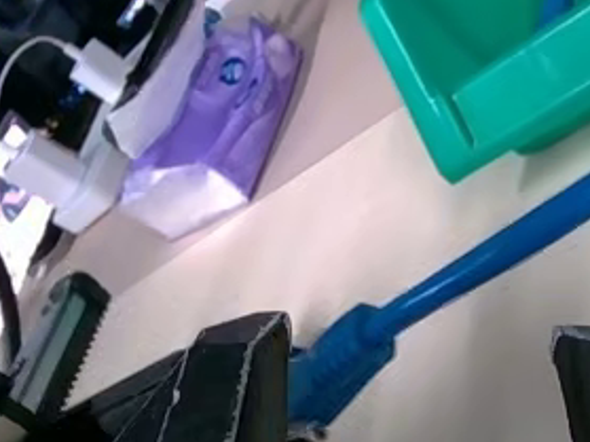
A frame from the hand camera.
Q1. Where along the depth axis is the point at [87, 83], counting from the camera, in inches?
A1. Approx. 28.5 inches

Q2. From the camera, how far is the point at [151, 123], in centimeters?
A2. Approx. 48.6 centimeters

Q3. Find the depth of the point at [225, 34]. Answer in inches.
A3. Approx. 20.7 inches

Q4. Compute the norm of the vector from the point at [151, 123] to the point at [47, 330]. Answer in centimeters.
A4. Approx. 30.2 centimeters

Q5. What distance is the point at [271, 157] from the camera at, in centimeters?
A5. Approx. 48.4 centimeters

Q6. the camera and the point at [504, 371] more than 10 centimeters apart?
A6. Yes

